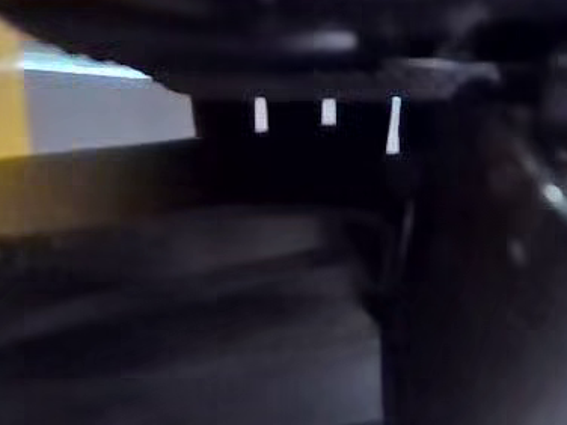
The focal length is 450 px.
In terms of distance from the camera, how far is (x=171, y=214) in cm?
7.3

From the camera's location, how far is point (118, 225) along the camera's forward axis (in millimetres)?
73

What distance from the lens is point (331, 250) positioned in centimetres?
7.6

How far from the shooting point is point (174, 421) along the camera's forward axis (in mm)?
96

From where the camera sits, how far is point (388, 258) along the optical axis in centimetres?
7.5

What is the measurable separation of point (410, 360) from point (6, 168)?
78 mm

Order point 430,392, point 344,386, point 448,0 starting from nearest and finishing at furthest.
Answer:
point 448,0
point 430,392
point 344,386

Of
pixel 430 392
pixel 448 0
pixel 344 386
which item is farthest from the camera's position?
pixel 344 386

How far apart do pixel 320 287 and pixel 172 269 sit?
0.025 meters

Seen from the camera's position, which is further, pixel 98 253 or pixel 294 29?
pixel 98 253

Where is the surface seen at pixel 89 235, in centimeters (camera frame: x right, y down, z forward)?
(-3.0, 0.4, 7.5)

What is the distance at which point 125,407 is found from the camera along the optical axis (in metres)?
0.094

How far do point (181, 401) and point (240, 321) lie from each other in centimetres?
2.3

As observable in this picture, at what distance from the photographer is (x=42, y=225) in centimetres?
7.5

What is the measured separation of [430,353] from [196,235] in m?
0.041

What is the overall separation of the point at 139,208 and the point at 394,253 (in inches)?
1.65

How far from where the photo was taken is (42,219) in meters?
0.076

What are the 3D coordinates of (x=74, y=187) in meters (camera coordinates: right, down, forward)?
(-0.035, -0.004, 0.080)

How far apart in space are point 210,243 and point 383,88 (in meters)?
0.038

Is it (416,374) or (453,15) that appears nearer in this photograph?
(453,15)

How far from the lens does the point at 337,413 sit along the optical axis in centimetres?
9.4

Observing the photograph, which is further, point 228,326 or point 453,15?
point 228,326

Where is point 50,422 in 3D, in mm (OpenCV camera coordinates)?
(-44, 40, 94)
